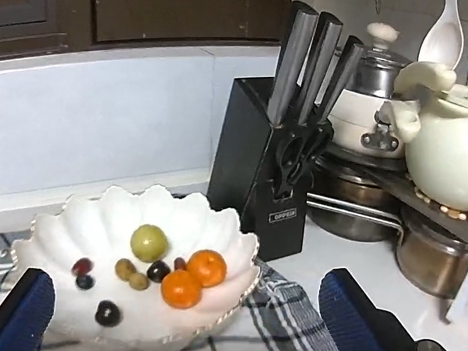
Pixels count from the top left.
Is the largest round fruit seen at <149, 241> thinner than 7 cm across? (yes/no)
Yes
Which way must the kettle move to reach the largest round fruit seen at <149, 241>, left or right?
Left
In image coordinates, is the bowl seen at <86, 234> located right or left of the knife block seen at <251, 161>?
Left
Given that the kettle won't move, must the grapes go left or right to reach it?
Right
Which way does the grapes have to go in the picture to reach the largest round fruit seen at <149, 241>? Up or down?
Up
Is the bowl seen at <86, 234> supposed to come closer to the camera or go farther from the camera to get to the kettle?
Closer
